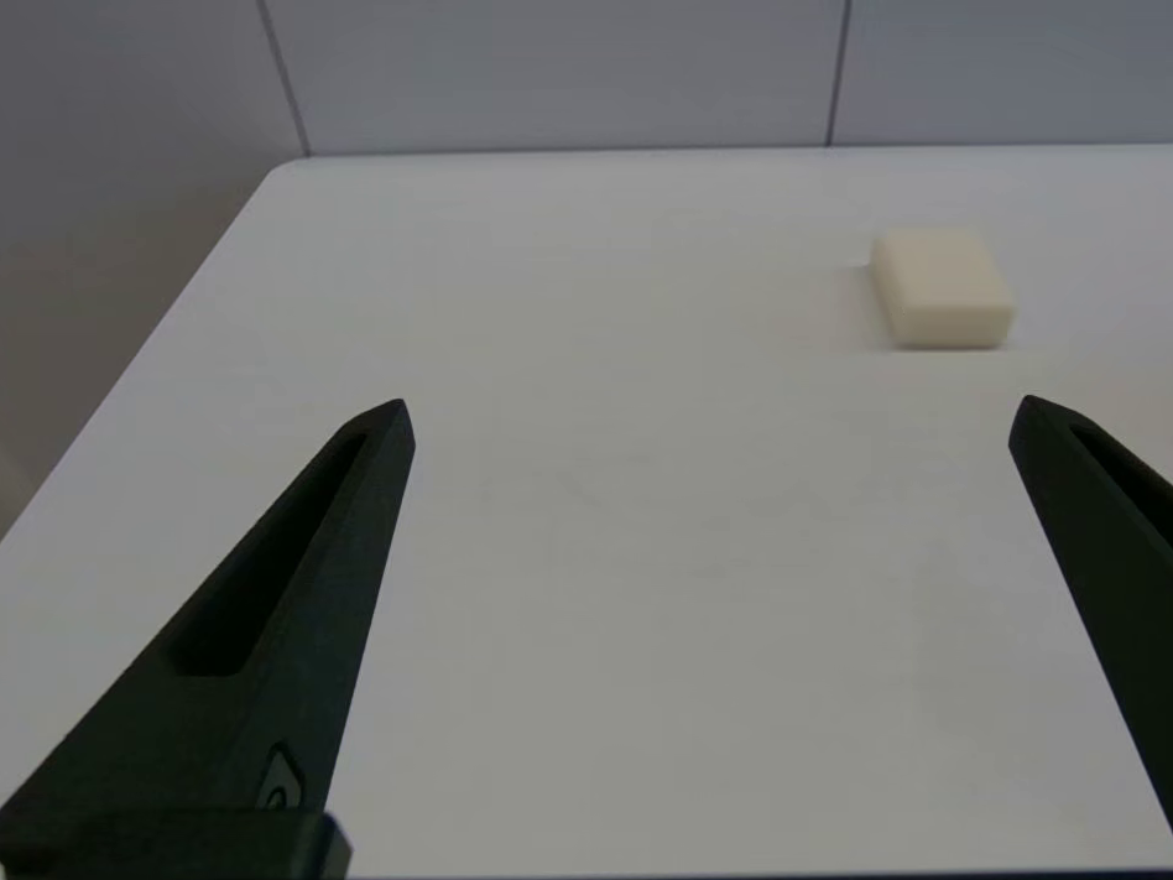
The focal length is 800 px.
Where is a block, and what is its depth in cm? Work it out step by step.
Location: (944, 295)
Edges: (875, 288), (1007, 288)
Apparent size = 1007 - 875 = 132 px
True size ≈ 6.9 cm
Depth = focal length × true size / apparent size = 800 × 6.9 / 132 = 41.8 cm
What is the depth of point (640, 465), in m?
0.37
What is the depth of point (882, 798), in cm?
25.8
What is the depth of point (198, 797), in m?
0.06
